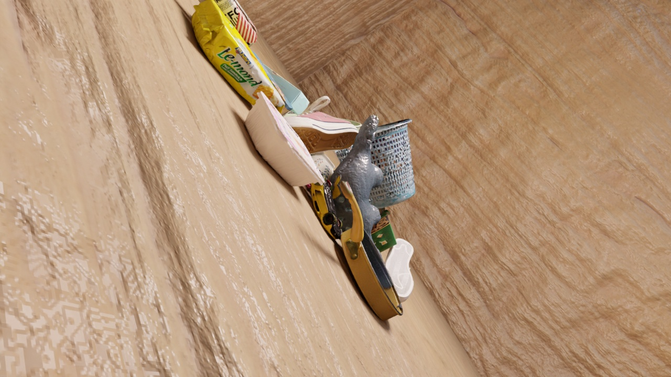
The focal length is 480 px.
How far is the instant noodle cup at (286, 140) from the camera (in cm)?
86.5
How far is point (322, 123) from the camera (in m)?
1.280
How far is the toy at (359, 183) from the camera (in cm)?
106.5
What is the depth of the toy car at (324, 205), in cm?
97.6
